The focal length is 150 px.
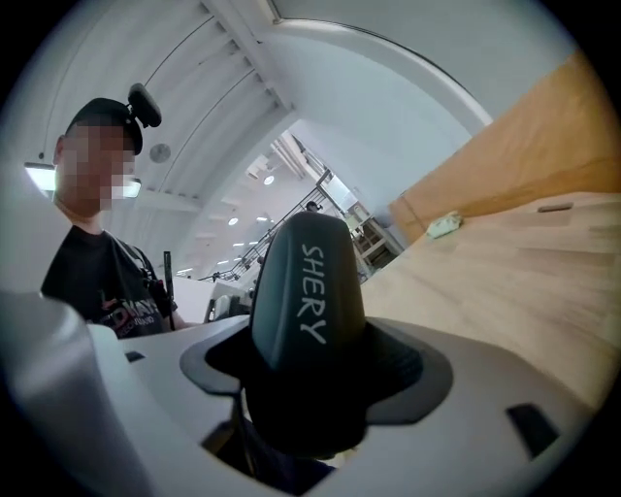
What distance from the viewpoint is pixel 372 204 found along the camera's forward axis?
1914 mm

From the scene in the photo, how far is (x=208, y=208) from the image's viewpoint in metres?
2.072

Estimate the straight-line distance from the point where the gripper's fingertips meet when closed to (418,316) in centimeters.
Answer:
39.1

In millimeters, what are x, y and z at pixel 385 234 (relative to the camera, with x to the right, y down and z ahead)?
(813, -100, 1462)

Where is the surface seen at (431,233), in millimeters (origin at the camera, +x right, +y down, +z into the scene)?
(583, -49, 583)

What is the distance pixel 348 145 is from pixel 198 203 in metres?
2.405

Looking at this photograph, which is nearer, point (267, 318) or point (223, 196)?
point (267, 318)

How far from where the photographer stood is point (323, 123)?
1.319 meters

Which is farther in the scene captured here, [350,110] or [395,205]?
[395,205]

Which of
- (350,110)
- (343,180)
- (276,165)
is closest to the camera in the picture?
(350,110)

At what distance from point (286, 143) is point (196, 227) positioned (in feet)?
12.856

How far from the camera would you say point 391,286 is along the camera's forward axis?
558 millimetres

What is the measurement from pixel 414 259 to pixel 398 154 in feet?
2.244

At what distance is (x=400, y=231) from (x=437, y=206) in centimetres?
73.2

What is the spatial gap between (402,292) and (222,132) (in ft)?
7.723

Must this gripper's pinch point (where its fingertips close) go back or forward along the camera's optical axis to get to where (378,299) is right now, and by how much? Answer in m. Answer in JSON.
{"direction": "forward", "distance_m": 0.439}

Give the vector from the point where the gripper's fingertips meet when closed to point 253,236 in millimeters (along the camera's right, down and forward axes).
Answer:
(-2309, -358, 5715)

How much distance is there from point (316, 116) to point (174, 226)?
3.062 metres

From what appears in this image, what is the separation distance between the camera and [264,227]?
19.246 feet

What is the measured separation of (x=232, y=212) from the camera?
506.2cm

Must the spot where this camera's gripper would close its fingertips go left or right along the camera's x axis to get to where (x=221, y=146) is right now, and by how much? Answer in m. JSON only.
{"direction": "left", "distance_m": 1.186}

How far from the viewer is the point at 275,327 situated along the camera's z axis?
6.8cm

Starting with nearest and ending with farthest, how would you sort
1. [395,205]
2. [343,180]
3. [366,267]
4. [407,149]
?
1. [407,149]
2. [395,205]
3. [366,267]
4. [343,180]

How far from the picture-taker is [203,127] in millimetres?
1198

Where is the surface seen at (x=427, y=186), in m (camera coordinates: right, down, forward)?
(0.674, -0.326, 0.674)

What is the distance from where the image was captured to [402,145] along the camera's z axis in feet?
2.237
